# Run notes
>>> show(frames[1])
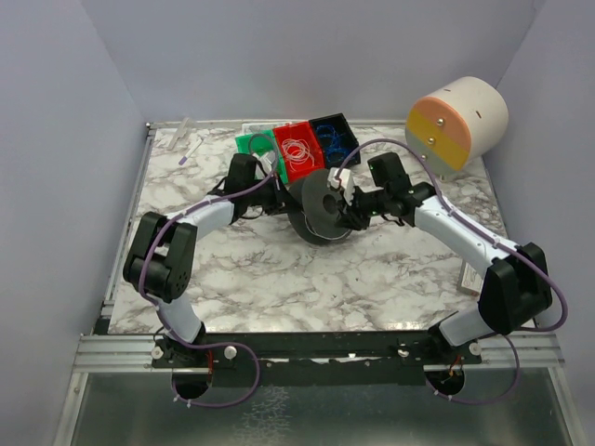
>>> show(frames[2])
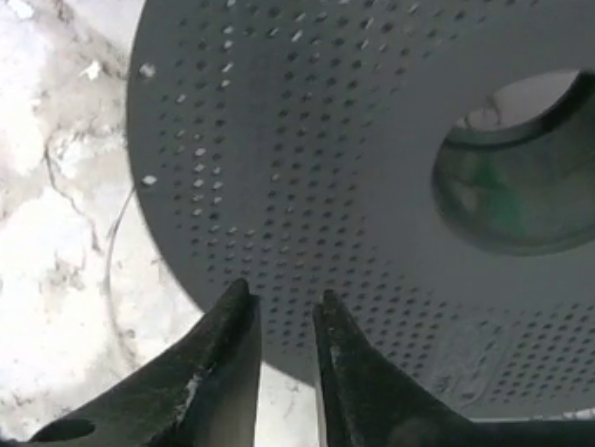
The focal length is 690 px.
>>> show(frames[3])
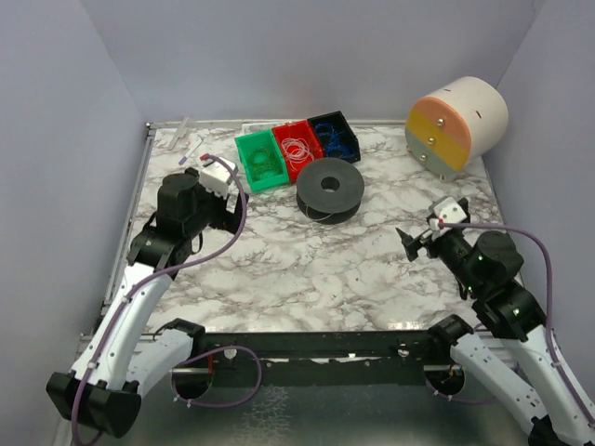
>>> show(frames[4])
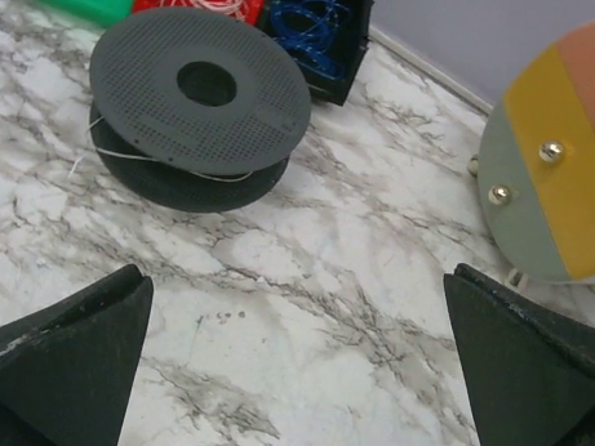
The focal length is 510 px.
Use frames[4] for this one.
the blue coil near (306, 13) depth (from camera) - 63.9 centimeters
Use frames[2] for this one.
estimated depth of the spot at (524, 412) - 21.3 centimeters
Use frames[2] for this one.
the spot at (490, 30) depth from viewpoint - 13.4 centimeters
